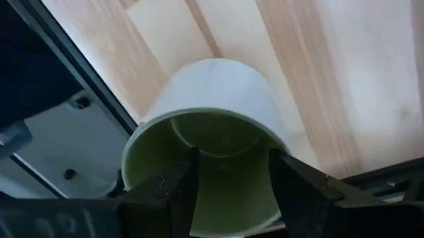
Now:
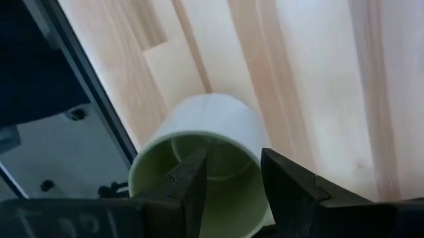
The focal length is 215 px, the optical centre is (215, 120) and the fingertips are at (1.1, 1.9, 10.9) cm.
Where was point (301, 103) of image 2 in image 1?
[330, 49]
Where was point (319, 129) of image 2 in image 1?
[353, 80]
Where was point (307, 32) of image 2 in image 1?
out of view
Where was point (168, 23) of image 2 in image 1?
out of view
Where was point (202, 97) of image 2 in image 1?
[203, 64]
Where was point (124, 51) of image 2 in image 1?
[104, 12]
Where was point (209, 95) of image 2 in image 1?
[211, 60]
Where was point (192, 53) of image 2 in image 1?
[188, 5]
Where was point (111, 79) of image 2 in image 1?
[95, 48]
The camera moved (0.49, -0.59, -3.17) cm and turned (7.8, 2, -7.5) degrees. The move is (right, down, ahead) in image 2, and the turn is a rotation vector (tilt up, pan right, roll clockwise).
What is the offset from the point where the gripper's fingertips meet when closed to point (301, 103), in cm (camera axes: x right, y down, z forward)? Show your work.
Match in image 1: (330, 49)
Lens distortion: small
With the camera's turn undone = (330, 49) rotated by (-7.8, -2, 7.5) degrees = (323, 95)
Shift in x = 323 − 301 = 22 px
Pixels from centre = 323 − 215 = 108 px
Depth = (focal length × move right − pixels from centre × move ahead) ÷ shift = (215 × 0.49 − 108 × (-3.17)) ÷ 22 = (105.35 − (-342.36)) ÷ 22 = 447.71 ÷ 22 = 20.4 cm
Right of the camera = (x − centre x) × depth ÷ focal length = (301 − 215) × 20.4 ÷ 215 = 8.2 cm
Down from the camera = (y − centre y) × depth ÷ focal length = (103 − 120) × 20.4 ÷ 215 = -1.6 cm
From the fingertips = (right, down, depth) − fingertips = (8.2, -1.6, 20.4) − (1.1, 1.9, 10.9) = (7.1, -3.5, 9.5) cm
Is that point where the fingertips would close? no
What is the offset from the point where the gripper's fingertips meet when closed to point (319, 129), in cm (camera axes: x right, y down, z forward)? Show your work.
Match in image 1: (353, 80)
Lens distortion: small
With the camera's turn undone = (353, 80) rotated by (-7.8, -2, 7.5) degrees = (343, 127)
Shift in x = 343 − 319 = 24 px
Pixels from centre = 343 − 215 = 128 px
Depth = (focal length × move right − pixels from centre × move ahead) ÷ shift = (215 × 0.49 − 128 × (-3.17)) ÷ 24 = (105.35 − (-405.76)) ÷ 24 = 511.11 ÷ 24 = 21.3 cm
Right of the camera = (x − centre x) × depth ÷ focal length = (319 − 215) × 21.3 ÷ 215 = 10.3 cm
Down from the camera = (y − centre y) × depth ÷ focal length = (129 − 120) × 21.3 ÷ 215 = 0.9 cm
From the fingertips = (right, down, depth) − fingertips = (10.3, 0.9, 21.3) − (1.1, 1.9, 10.9) = (9.2, -1.0, 10.4) cm
Is that point where the fingertips would close? no
